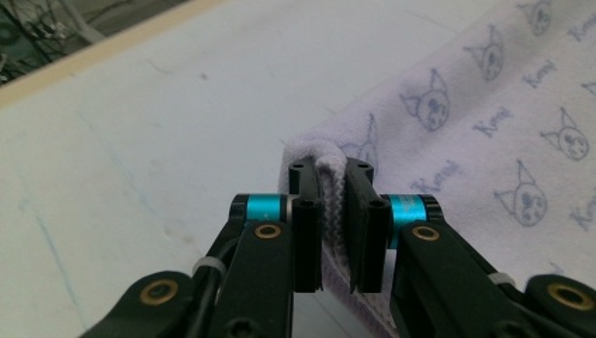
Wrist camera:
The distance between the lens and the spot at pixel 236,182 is 188 mm.
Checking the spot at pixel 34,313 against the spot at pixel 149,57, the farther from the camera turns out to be the spot at pixel 149,57.
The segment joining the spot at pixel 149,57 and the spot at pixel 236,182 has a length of 170 mm.
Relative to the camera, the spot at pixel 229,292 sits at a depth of 53 mm.
